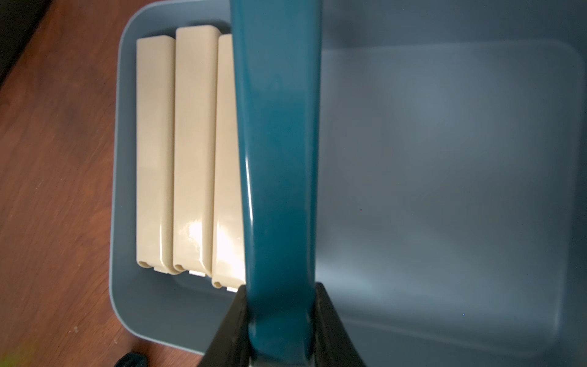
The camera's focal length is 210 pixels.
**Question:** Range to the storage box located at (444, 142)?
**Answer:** I'd say 12.5 cm.

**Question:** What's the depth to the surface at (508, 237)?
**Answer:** The surface at (508, 237) sits about 11.9 cm away.

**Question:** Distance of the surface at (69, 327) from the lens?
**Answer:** Approximately 19.2 cm.

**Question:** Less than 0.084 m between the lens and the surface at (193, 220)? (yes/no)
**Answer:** No

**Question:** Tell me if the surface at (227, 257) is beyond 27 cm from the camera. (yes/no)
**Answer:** No

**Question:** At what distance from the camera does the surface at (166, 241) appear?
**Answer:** Somewhere near 12.8 cm.

